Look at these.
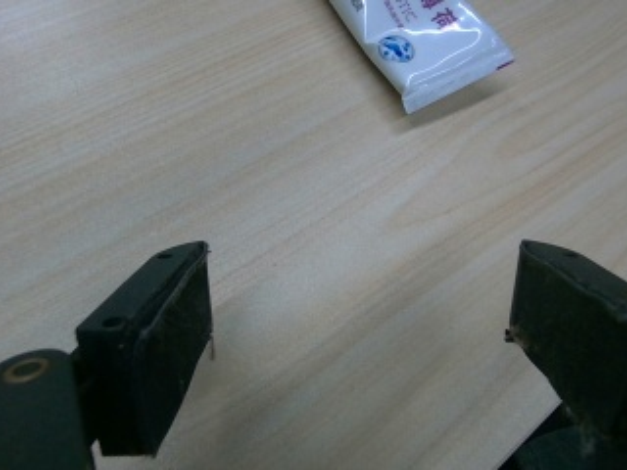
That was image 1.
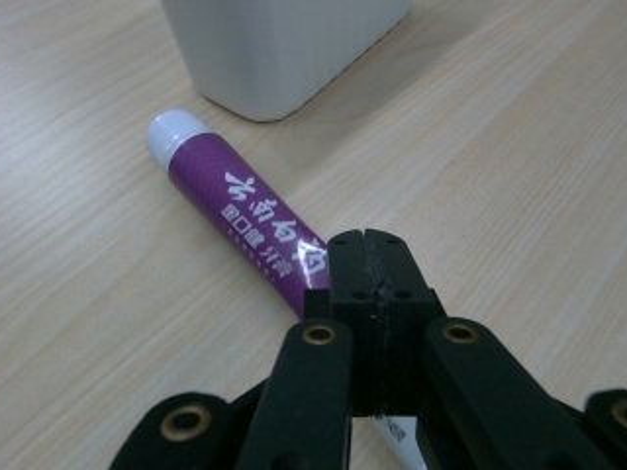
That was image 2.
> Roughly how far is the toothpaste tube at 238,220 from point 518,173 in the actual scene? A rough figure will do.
Around 13 cm.
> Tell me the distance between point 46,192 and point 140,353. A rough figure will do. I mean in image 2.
Around 10 cm.
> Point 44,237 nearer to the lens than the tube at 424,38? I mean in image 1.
Yes.
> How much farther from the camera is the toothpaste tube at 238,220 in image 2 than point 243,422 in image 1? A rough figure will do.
5 cm.
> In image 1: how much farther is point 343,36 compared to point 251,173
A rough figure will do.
Around 3 cm.
